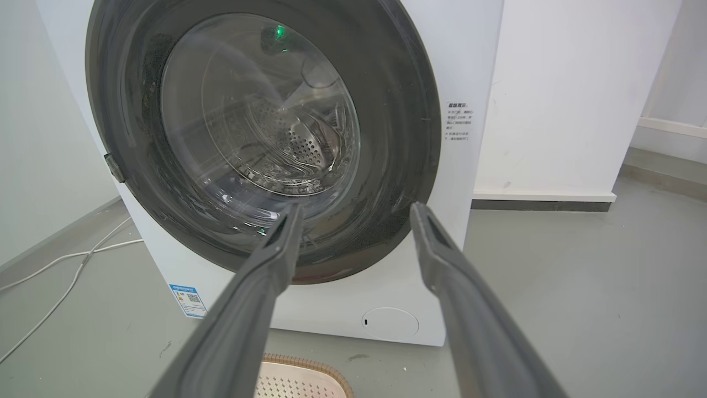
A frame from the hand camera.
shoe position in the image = not in the image
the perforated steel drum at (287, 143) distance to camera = 0.445 metres
